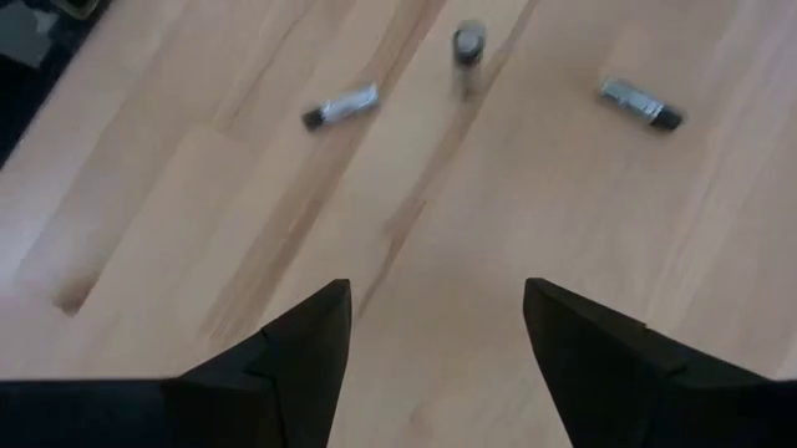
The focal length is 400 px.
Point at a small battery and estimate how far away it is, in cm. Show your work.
Position in the image: (635, 100)
Opposite edges: (603, 84), (679, 125)
Size in the image = √((679 − 603)² + (125 − 84)²) = 86 px
True size ≈ 4.3 cm
Distance = focal length × true size ÷ size in the image = 400 × 4.3 ÷ 86 = 20.0 cm
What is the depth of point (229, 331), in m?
0.215
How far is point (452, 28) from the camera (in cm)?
22.6
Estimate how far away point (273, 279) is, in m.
0.216
